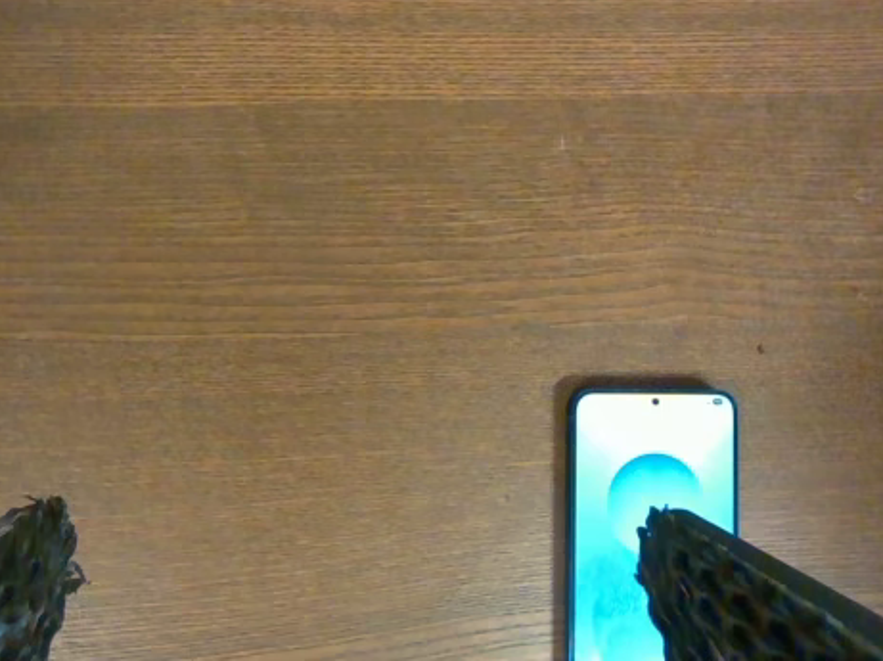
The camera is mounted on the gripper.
[INFO] the phone observed depth: 27.7 cm.
[INFO] the phone lateral offset: Right by 12.9 cm.
